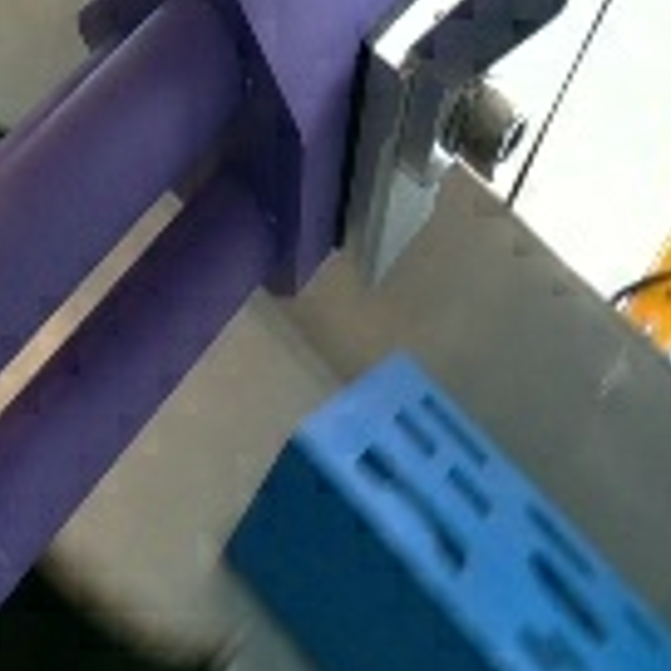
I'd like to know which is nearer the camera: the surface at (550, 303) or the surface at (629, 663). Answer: surface at (629, 663)
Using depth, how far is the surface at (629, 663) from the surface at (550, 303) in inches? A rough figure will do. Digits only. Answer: 8
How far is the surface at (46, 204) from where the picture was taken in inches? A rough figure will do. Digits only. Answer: 3
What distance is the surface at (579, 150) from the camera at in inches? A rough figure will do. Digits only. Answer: 78
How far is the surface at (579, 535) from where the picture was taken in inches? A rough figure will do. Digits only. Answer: 19
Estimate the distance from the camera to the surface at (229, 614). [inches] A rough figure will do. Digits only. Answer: 11
